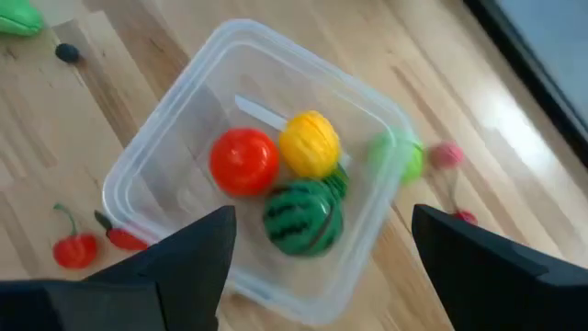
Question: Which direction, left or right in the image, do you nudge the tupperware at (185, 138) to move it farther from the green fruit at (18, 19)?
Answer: right

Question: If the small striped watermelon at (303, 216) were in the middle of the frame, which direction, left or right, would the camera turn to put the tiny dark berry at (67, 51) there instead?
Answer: left

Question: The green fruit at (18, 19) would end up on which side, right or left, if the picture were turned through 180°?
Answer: right

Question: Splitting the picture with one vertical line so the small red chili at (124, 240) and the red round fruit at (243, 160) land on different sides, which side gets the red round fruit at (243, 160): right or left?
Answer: right

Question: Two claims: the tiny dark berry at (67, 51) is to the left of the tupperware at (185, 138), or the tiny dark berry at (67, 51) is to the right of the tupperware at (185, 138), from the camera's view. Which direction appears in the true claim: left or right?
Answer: left

